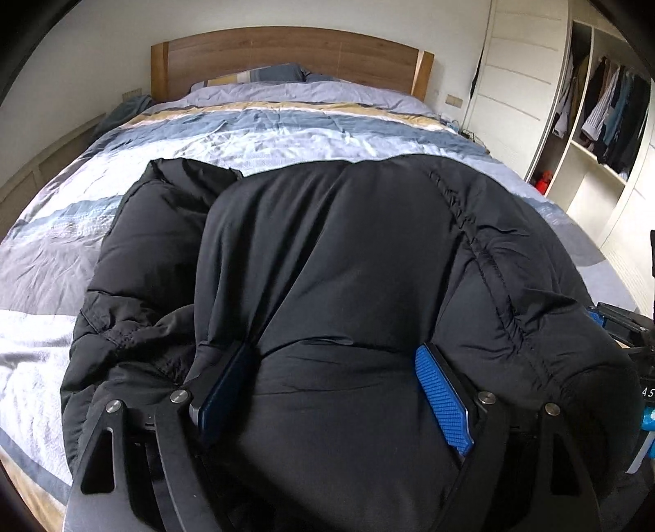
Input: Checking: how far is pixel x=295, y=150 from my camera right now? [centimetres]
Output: Looks like 47cm.
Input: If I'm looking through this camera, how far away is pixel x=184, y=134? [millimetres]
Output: Close to 544mm.
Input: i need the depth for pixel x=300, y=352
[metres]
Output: 0.10m, roughly.
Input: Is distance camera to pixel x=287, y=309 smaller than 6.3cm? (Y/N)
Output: N
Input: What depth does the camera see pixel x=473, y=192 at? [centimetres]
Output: Looks like 12cm.
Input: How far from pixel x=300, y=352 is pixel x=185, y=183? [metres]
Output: roughly 0.15m
